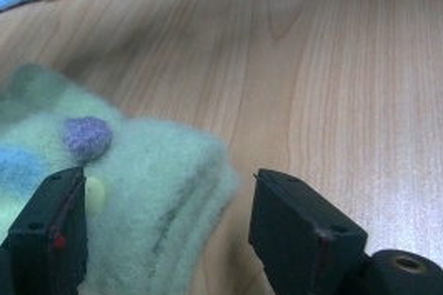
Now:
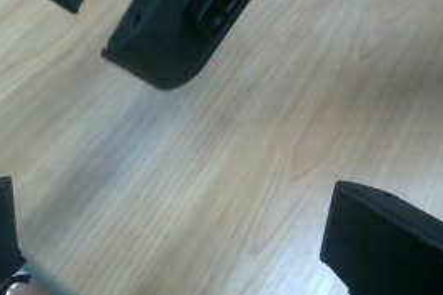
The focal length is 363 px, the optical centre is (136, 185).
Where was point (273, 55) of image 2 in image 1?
[135, 96]
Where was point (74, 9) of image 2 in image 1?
moved
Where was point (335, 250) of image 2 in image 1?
on the gripper
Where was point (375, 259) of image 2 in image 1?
on the gripper
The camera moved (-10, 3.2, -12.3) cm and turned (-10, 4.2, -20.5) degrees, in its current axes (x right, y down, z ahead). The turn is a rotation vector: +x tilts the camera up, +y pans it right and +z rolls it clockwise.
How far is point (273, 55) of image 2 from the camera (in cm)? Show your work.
In image 1: (135, 96)
Lens distortion: small
Corrected for the turn = (135, 96) rotated by (10, -4.2, 20.5) degrees = (153, 27)
Shift in x = 153 - 273 = -120 px
Pixels from centre = 153 - 136 = 17 px
Depth = (focal length · move right - pixels from centre · move ahead) / shift = (363 · (-10) - 17 · (-12.3)) / (-120) = (-3630 - (-209.1)) / (-120) = -3420.9 / (-120) = 28.5 cm
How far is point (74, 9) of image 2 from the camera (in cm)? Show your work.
In image 1: it moved, so can't triangulate
Depth ≈ 15.0 cm
